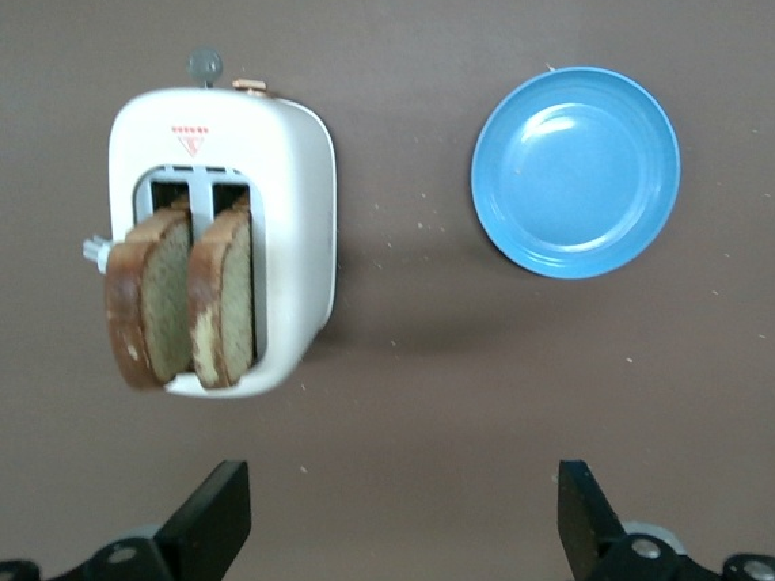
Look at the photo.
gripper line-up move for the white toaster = 9.1cm left; 5.7cm up
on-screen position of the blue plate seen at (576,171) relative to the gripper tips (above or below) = above
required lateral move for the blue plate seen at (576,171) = right
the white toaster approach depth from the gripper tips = 21.9cm
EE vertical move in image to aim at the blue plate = up
